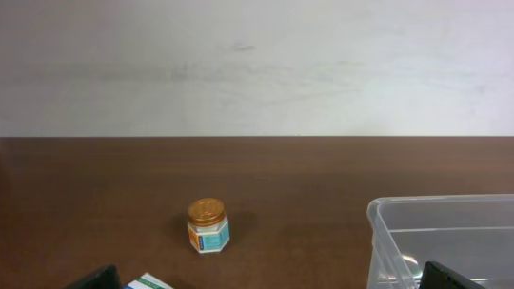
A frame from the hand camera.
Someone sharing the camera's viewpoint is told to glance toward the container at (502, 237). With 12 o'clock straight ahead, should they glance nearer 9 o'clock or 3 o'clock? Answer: 3 o'clock
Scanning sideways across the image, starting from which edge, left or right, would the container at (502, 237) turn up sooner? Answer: Right
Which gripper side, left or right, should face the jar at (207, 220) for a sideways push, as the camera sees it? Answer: Left
